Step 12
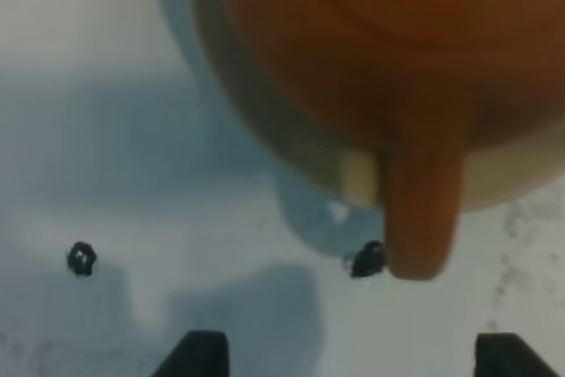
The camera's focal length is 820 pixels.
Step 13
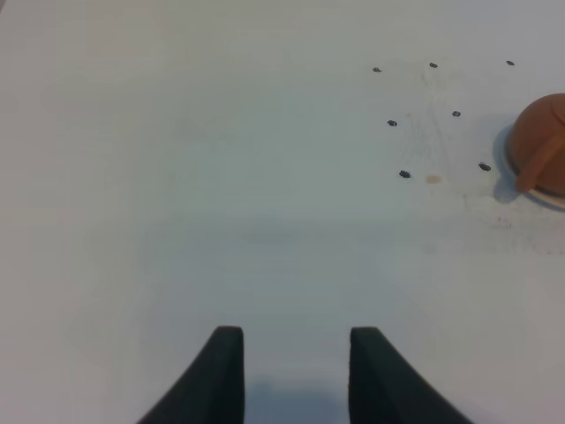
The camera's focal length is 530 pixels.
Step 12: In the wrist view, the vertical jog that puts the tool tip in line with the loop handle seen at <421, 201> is 12 millimeters up.
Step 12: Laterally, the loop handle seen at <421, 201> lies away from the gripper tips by 12 millimeters right.
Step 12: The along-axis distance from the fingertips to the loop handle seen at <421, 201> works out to 30 millimeters.
